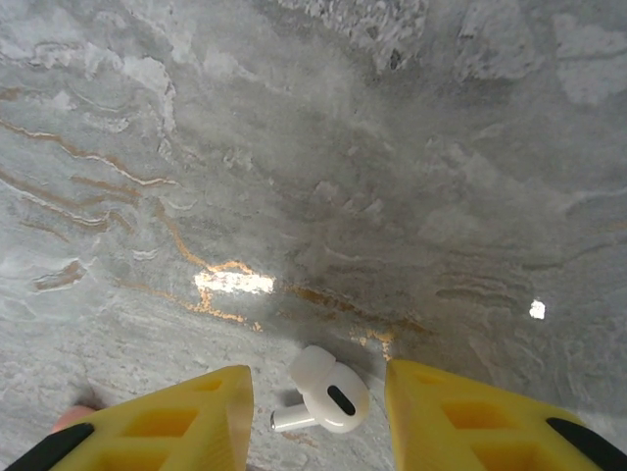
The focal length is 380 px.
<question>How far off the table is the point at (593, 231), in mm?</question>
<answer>0 mm</answer>
